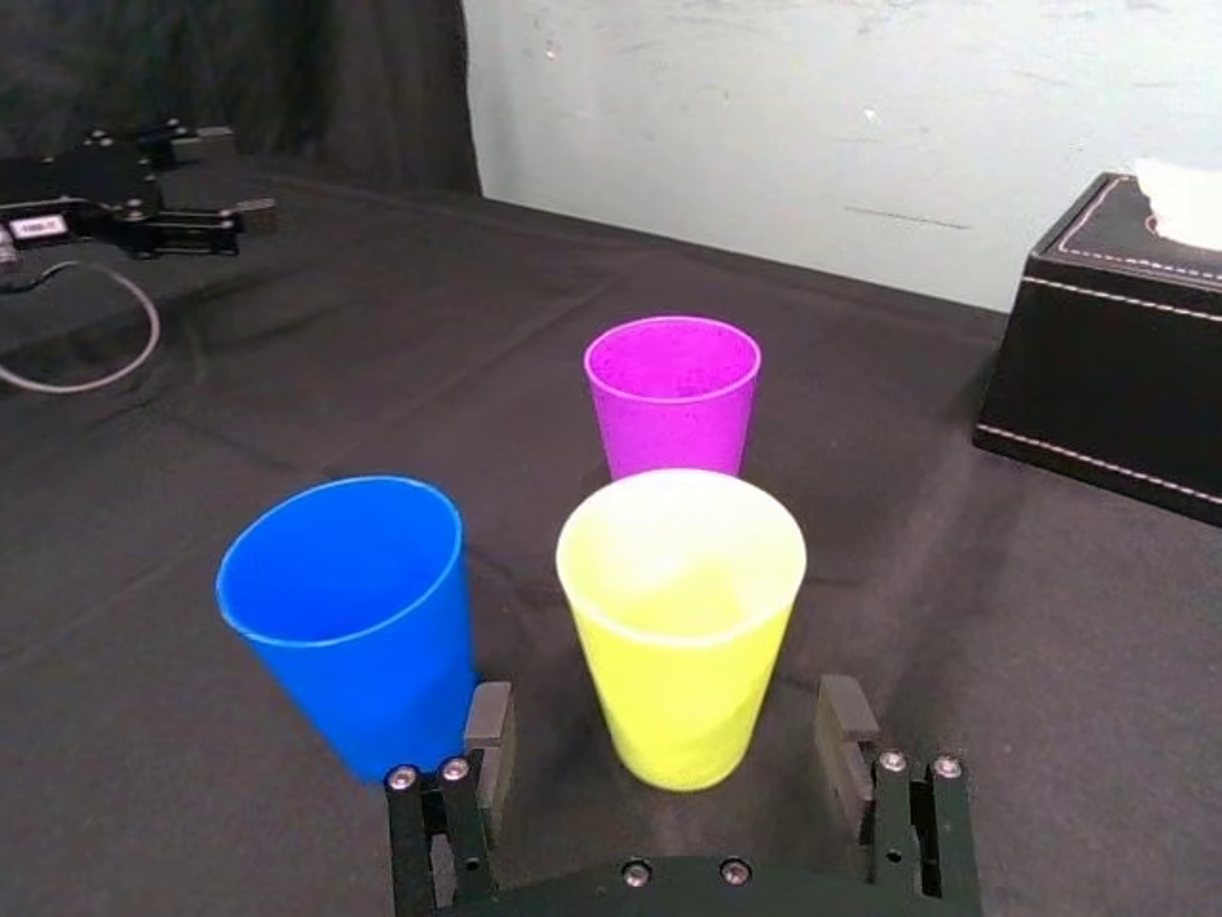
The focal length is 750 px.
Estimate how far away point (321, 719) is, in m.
0.202
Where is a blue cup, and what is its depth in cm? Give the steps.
Location: (340, 587)
Endpoints: (333, 484), (357, 777)
Apparent size = sqrt((357 - 333)^2 + (777 - 484)^2) = 294 px
Physical size: about 9.0 cm
Distance from the camera = focal length * physical size / apparent size = 750 * 9.0 / 294 = 23.0 cm
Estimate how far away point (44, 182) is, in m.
0.380
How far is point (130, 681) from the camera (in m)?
0.269
